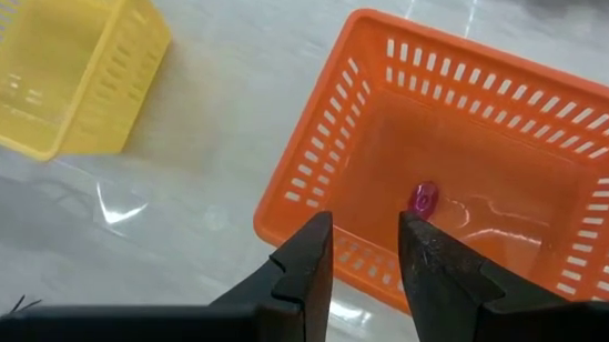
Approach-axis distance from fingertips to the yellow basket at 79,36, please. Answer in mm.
174 millimeters
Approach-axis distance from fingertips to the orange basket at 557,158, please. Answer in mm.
86 millimeters
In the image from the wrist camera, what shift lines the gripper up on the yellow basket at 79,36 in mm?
194 millimeters left, then 57 millimeters up
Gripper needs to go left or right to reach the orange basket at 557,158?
Right
